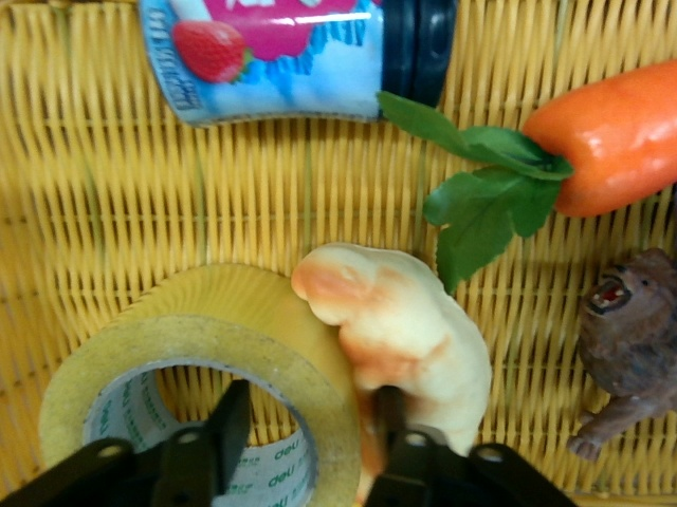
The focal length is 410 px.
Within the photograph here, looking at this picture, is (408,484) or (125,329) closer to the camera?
(408,484)

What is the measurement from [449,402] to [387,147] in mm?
94

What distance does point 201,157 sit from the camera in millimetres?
158

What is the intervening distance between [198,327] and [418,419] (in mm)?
84

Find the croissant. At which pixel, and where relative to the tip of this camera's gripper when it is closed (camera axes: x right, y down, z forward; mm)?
(407,338), offset (33, -32, -26)

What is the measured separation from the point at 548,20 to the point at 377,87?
0.078 meters

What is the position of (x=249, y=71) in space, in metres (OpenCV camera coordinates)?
(-0.024, -0.048, 0.107)

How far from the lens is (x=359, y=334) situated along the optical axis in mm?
142

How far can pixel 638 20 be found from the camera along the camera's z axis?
0.458ft

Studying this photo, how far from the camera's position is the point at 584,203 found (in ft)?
0.412

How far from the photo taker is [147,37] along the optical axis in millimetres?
102

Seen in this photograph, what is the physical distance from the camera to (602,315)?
14.3 cm

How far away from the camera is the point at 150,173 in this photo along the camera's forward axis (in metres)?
0.161

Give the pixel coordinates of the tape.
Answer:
[202,360]

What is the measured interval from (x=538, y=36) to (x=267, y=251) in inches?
5.00

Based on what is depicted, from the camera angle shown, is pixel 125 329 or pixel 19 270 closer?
pixel 125 329

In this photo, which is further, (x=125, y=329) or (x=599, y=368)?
(x=599, y=368)

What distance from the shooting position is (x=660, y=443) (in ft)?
0.602

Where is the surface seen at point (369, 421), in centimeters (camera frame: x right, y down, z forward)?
(1.0, 6.0, 14.8)
